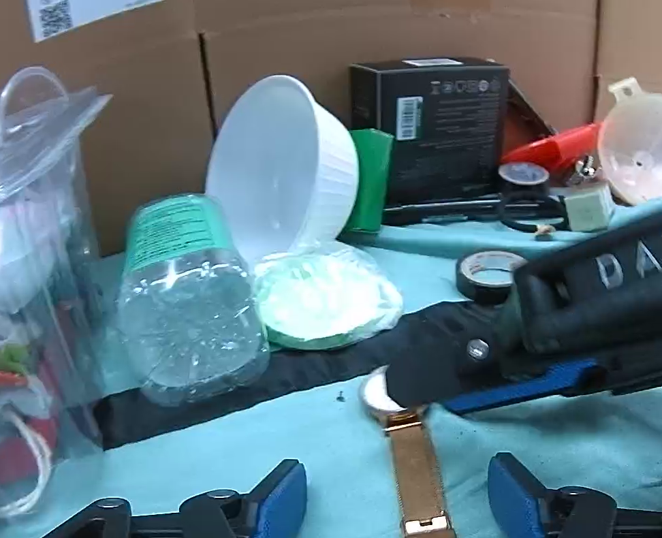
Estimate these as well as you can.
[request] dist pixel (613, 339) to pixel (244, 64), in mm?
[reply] 272mm
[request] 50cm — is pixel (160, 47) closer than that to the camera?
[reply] yes
